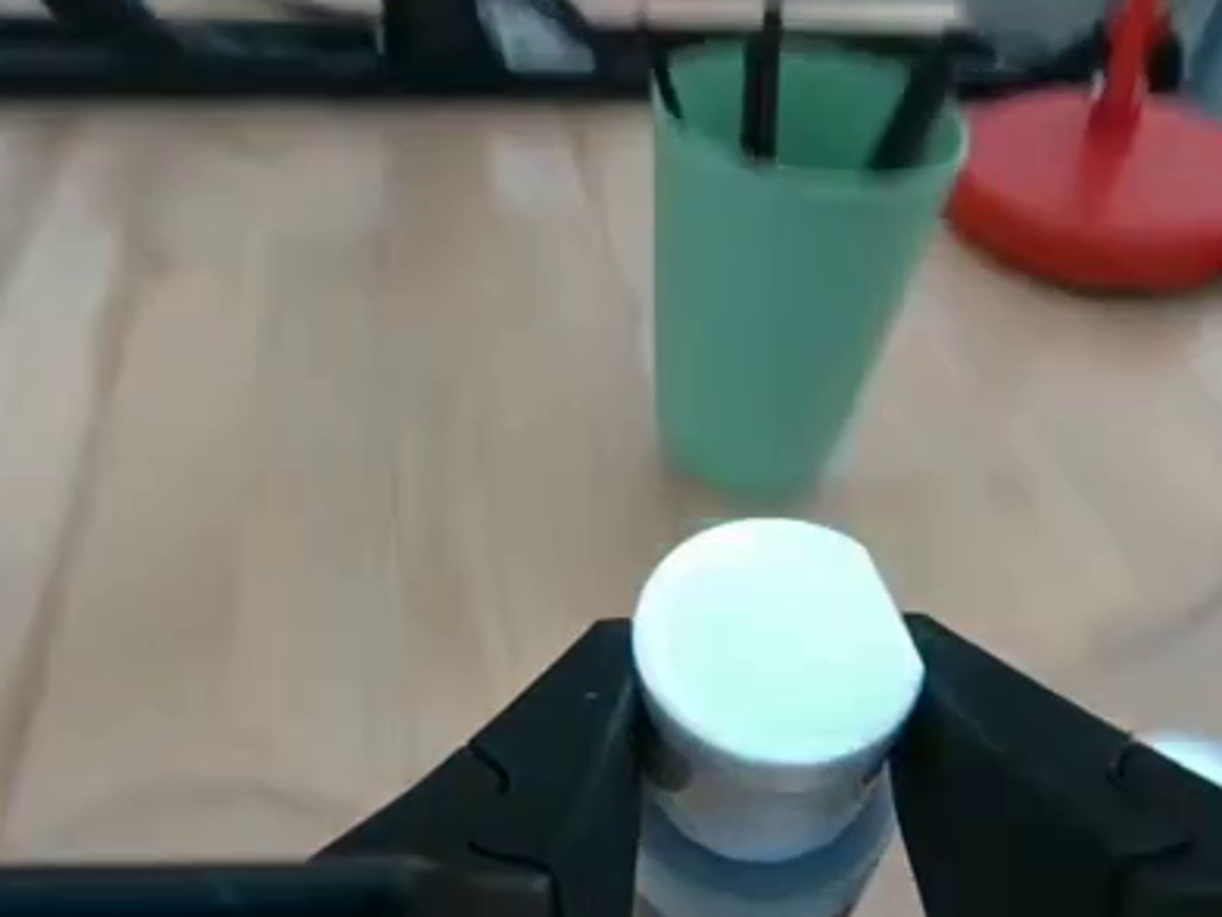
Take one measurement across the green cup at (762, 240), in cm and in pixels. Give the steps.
Physical span ≈ 13.3 cm
Opposite edges: (672, 455), (843, 50)
Span in pixels = sqrt((843 - 672)^2 + (455 - 50)^2) = 440 px
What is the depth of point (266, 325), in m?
0.379
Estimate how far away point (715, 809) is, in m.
0.088
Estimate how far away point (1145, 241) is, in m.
0.434
